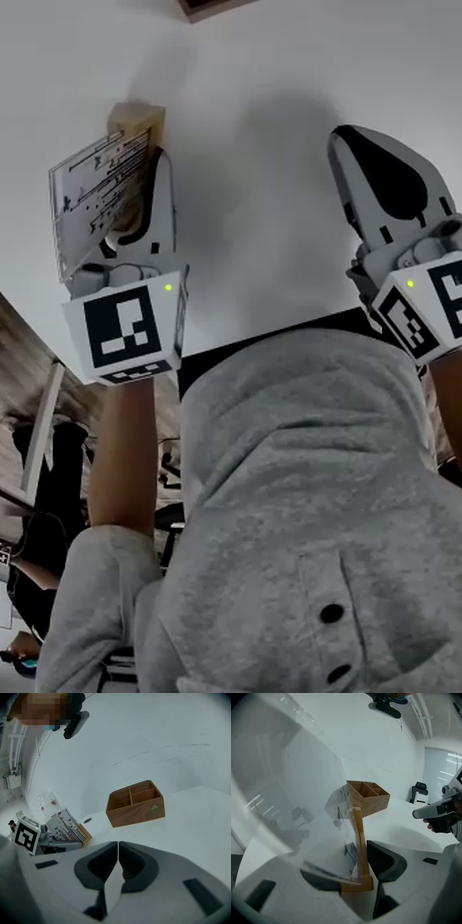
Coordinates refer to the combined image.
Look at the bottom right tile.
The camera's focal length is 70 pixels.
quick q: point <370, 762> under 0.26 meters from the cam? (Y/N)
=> N
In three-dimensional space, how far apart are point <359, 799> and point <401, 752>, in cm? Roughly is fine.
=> Estimated: 142 centimeters.
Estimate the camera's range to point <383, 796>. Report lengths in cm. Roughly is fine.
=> Its depth is about 25 centimeters.
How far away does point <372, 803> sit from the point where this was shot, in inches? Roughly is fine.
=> I'd estimate 9 inches.
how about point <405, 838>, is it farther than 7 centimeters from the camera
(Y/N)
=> Y
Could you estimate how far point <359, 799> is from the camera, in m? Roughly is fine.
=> 0.21 meters from the camera.
